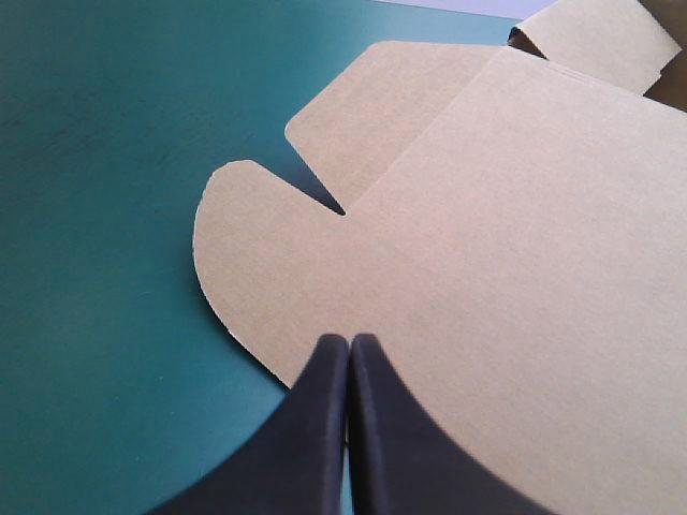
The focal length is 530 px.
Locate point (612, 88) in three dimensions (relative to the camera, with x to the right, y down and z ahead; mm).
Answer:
(179, -95, 354)

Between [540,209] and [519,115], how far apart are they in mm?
75

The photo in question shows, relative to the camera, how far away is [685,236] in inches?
11.66

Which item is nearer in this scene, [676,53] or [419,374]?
[419,374]

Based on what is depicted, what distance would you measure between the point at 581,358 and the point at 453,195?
121 millimetres

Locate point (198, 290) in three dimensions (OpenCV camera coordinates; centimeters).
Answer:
(-8.9, 3.6, 32.8)

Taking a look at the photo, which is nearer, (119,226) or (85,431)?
(85,431)

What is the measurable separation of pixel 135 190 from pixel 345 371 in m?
0.328

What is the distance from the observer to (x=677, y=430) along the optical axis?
252mm

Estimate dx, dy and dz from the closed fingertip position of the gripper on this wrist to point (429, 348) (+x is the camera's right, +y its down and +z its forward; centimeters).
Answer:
(4.7, 3.2, 17.0)

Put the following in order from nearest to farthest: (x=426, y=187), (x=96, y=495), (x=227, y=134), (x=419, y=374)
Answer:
(x=96, y=495) → (x=419, y=374) → (x=426, y=187) → (x=227, y=134)

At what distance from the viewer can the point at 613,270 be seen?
0.296 metres

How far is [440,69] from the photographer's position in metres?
0.400

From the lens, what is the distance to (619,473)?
0.248 meters

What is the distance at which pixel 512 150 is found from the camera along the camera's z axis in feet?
1.141

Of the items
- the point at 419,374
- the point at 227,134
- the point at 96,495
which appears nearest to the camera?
the point at 96,495

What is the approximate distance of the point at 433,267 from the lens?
0.317 metres

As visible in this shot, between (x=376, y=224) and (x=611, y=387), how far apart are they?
157 millimetres

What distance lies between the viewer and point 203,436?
26.3cm

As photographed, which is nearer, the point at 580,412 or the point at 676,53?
the point at 580,412

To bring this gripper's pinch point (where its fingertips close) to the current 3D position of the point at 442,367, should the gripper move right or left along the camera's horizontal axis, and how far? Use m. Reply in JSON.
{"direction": "right", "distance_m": 0.053}

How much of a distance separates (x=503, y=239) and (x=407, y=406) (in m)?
0.247

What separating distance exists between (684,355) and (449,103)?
21.2cm

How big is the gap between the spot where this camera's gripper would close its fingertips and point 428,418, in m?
0.040

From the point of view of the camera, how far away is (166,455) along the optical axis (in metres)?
0.255

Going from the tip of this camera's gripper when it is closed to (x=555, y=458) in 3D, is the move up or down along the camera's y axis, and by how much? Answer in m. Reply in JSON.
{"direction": "down", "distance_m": 0.076}

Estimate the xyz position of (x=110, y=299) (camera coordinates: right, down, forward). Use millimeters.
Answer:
(-138, 40, 317)
